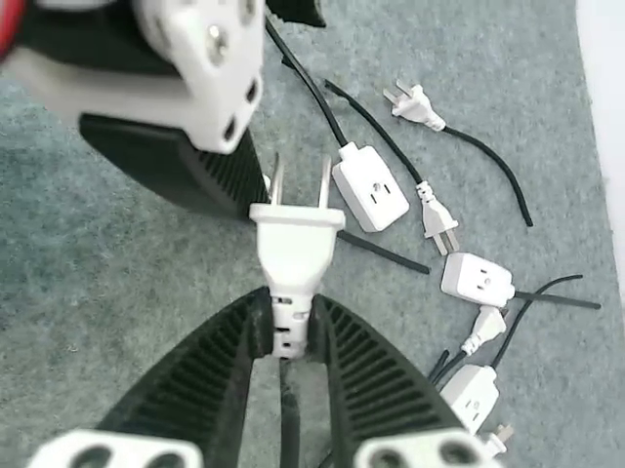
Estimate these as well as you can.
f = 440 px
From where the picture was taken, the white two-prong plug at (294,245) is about 0.116 metres away.
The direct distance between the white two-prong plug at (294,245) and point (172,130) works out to 0.045 metres.
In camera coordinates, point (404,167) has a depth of 0.312 metres.
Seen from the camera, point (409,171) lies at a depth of 0.311 metres.
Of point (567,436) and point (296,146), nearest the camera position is point (296,146).
